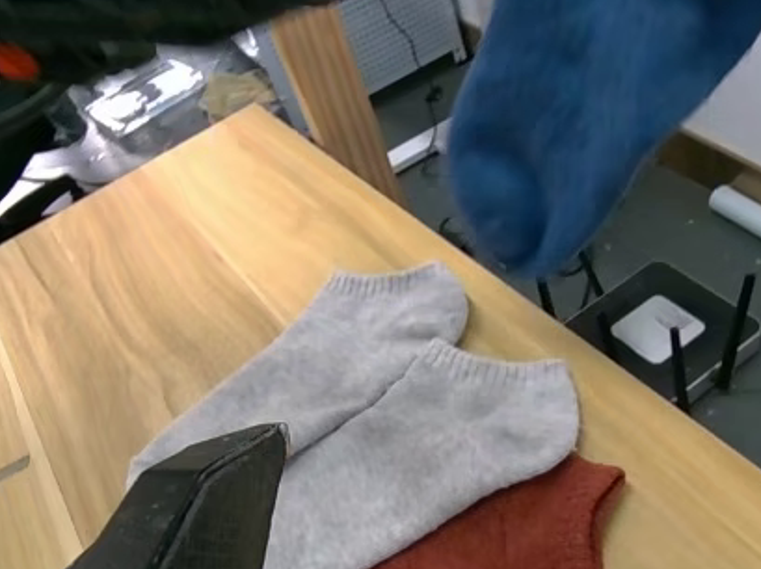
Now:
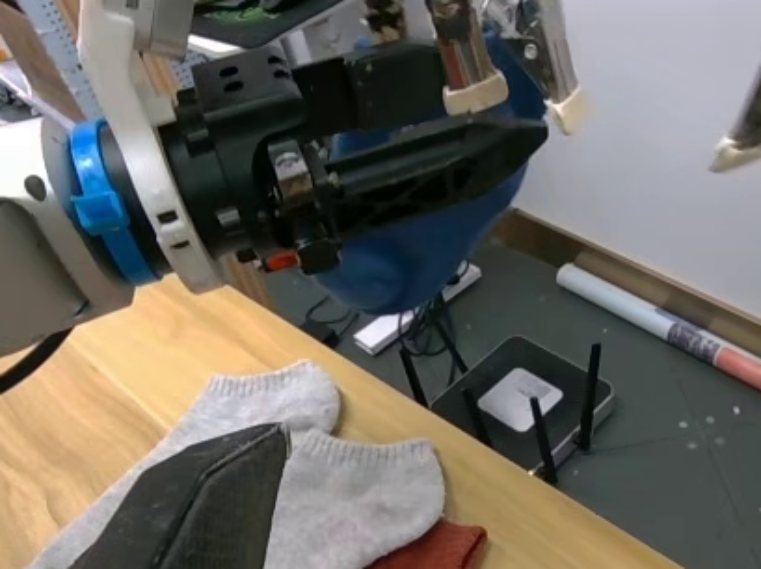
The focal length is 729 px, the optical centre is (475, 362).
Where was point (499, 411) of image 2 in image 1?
[633, 340]
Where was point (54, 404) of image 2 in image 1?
[177, 290]
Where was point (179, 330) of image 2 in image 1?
[305, 221]
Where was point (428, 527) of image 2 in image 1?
[557, 461]
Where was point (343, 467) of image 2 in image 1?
[466, 383]
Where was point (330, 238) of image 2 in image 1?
moved
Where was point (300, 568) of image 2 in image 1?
[411, 489]
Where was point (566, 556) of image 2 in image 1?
[718, 514]
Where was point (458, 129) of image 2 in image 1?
moved
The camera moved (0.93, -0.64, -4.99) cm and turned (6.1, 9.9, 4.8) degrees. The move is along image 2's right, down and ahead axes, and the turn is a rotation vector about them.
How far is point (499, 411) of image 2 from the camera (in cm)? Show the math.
Match in image 1: (633, 340)
Lens distortion: small
Without the rotation = (633, 340) rotated by (-6.1, -9.9, -4.8) degrees = (506, 410)
Parallax in x = 506 - 499 = 7 px, too small to triangulate
Estimated depth ≈ 116.1 cm
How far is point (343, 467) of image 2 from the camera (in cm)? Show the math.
Match in image 1: (466, 383)
Lens distortion: small
Without the rotation = (466, 383) rotated by (-6.1, -9.9, -4.8) degrees = (343, 468)
Parallax in y = 468 - 467 = 1 px, too small to triangulate
Estimated depth ≈ 38.6 cm
